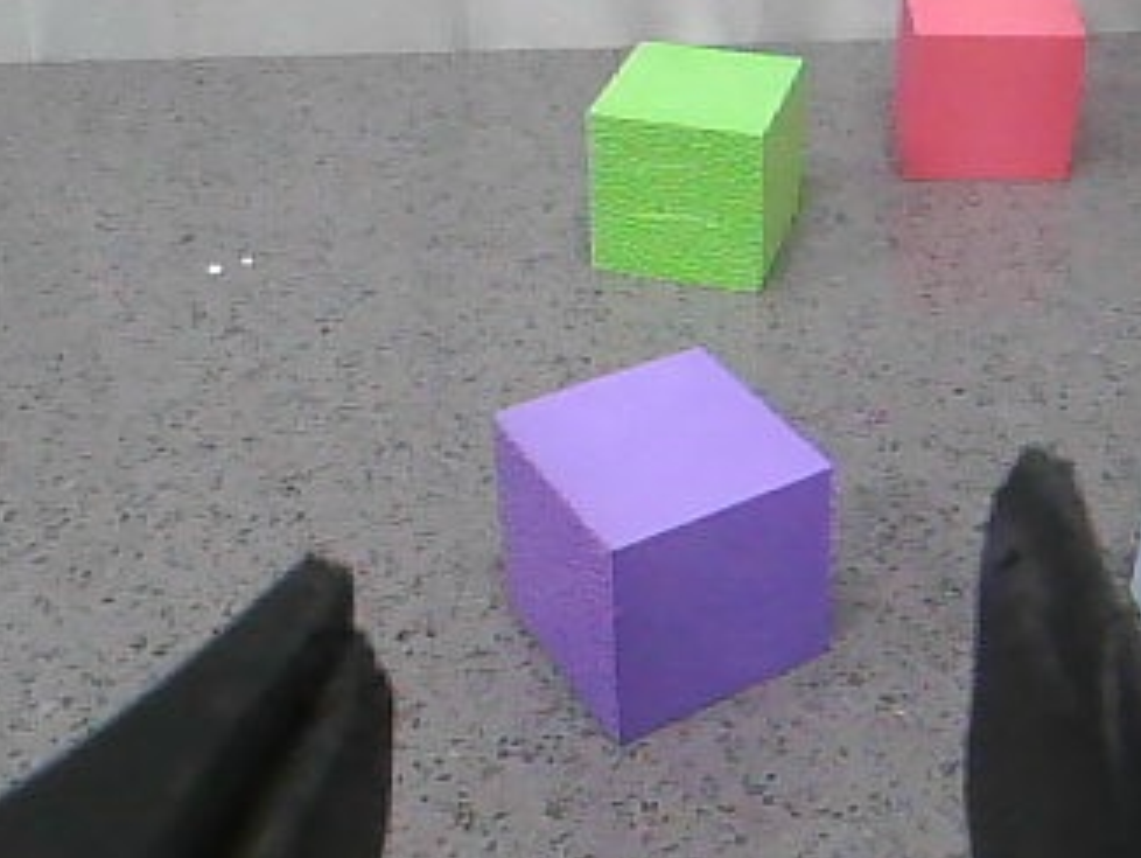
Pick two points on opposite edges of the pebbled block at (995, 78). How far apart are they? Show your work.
Real size ≈ 6.6 cm
Edge pixels: (897, 78), (1083, 78)
Size in pixels = 1083 - 897 = 186 px
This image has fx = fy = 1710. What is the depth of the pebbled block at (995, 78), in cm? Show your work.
Distance = focal length * real size / size in pixels = 1710 * 6.6 / 186 = 60.7 cm
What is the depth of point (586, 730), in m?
0.41
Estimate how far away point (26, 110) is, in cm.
69.4
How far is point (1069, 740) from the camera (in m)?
0.10
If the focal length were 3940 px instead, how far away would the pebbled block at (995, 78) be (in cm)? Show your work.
Distance = focal length * real size / size in pixels = 3940 * 6.6 / 186 = 139.8 cm
